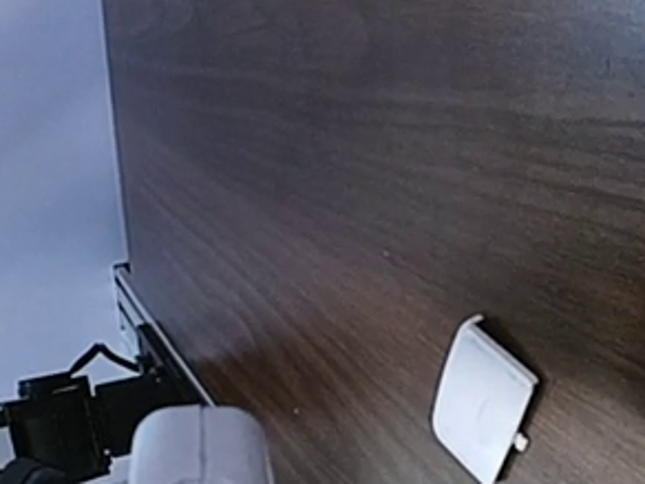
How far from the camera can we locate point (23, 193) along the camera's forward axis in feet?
2.215

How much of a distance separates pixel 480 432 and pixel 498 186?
7.9 cm

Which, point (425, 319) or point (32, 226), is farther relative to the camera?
point (32, 226)

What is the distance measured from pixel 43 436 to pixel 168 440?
493mm

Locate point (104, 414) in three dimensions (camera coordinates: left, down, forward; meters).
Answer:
(0.167, 0.136, 0.558)

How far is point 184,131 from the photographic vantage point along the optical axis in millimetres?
467

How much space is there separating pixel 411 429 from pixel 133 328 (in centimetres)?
50.0

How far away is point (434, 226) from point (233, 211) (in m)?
0.190

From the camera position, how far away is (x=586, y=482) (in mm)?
199

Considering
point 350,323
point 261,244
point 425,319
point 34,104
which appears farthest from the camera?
point 34,104

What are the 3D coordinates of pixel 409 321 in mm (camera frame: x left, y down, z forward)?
(-32, 29, 271)

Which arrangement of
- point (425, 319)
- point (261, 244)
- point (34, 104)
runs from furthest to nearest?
point (34, 104), point (261, 244), point (425, 319)

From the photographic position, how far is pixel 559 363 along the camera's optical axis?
0.202 meters

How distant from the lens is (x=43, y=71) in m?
0.649

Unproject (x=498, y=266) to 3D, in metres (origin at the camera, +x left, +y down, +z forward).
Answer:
(-0.053, 0.007, 0.221)

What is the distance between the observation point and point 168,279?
572mm

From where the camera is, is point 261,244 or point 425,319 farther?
point 261,244

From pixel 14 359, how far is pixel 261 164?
1.589 ft

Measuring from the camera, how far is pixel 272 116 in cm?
34.5

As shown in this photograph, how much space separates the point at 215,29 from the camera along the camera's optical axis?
15.29 inches

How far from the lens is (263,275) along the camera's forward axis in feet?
1.279

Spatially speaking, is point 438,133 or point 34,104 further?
point 34,104

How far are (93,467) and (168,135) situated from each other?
0.862 ft
